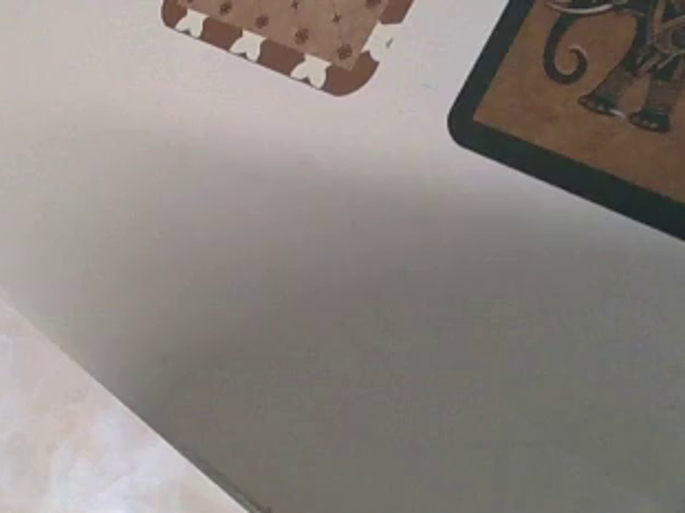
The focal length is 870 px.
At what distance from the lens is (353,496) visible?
0.102 metres

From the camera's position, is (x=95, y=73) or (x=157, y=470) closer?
(x=95, y=73)

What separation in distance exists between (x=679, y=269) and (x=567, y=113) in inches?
0.82

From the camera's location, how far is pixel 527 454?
0.093 m

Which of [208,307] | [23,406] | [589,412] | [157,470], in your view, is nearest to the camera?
[589,412]

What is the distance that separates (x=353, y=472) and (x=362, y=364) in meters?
0.012

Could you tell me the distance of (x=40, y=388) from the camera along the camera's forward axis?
227 mm

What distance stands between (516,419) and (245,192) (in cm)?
4.6

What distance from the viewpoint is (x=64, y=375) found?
0.225 m

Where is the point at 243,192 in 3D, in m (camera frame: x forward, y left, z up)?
(0.117, 0.014, 0.009)

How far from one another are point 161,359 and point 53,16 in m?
0.065

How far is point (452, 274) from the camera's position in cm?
10.1

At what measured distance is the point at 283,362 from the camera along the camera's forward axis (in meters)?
0.109

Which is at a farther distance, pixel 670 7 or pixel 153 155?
pixel 153 155

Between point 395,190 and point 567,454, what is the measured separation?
0.036m

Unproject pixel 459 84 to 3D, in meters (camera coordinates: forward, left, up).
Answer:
(0.105, -0.014, 0.021)

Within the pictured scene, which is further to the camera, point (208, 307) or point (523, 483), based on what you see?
point (208, 307)

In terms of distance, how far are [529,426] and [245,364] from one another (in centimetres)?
3.7

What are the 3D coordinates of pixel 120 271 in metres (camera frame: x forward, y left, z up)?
(0.124, 0.032, -0.002)

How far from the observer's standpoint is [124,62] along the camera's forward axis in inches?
5.20

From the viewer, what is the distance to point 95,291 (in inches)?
4.97

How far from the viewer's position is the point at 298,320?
109 mm

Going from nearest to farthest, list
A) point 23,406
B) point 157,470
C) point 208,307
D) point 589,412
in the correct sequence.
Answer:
point 589,412 < point 208,307 < point 157,470 < point 23,406
